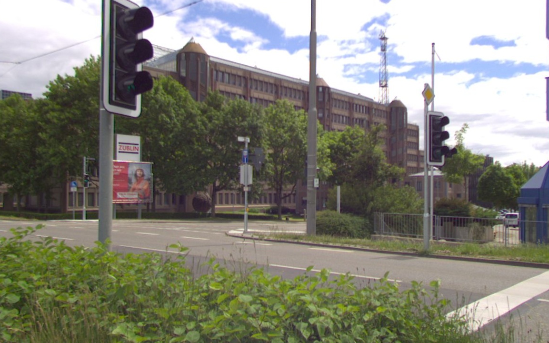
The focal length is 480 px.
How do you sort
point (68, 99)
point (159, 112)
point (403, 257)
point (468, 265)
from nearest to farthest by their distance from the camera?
point (468, 265) < point (403, 257) < point (68, 99) < point (159, 112)

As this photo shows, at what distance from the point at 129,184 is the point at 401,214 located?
2578 centimetres

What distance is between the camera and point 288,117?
47.7 metres

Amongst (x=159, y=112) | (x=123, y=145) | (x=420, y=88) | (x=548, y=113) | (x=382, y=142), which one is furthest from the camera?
(x=159, y=112)

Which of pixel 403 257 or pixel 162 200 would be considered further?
pixel 162 200

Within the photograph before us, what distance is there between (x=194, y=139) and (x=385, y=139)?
25.3 metres

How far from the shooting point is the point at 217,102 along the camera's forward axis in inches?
1724

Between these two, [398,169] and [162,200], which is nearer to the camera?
[398,169]

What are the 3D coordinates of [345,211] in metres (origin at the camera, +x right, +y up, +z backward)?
(3.58, -1.96, -23.54)

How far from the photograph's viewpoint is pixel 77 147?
42.4 metres

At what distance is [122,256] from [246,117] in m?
30.9

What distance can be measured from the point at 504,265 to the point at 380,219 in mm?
12457

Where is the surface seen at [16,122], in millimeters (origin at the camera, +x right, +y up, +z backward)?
(-24797, 4568, -46541)

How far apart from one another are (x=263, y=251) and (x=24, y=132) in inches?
1573

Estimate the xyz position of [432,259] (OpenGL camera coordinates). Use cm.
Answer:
(370, -201, -1103)

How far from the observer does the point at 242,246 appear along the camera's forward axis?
14090 mm

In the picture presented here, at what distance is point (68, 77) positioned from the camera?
160 ft

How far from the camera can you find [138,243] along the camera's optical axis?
48.9 feet

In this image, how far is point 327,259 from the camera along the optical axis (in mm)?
10878

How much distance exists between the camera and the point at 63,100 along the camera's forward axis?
4451cm

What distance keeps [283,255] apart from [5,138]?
4200 cm

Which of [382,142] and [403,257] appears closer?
[403,257]

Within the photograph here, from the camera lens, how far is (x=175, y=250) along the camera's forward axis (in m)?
12.8
